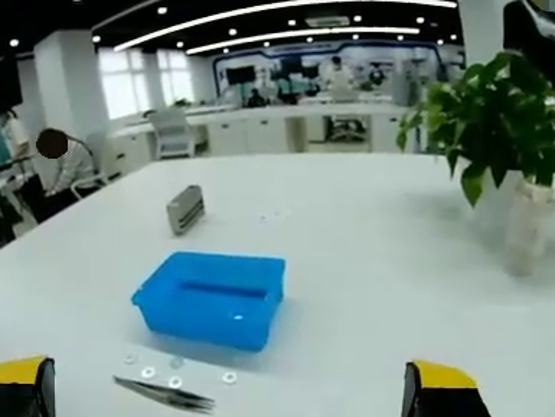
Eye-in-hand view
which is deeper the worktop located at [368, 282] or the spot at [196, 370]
The worktop located at [368, 282] is more distant.
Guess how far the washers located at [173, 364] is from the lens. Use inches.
It's about 11.6 in away.
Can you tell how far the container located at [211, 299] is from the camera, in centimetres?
Estimated at 39.9 cm.
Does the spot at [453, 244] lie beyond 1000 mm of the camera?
no
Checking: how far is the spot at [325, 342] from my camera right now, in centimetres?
The depth is 31.9 cm.
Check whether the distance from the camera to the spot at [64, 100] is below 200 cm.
no
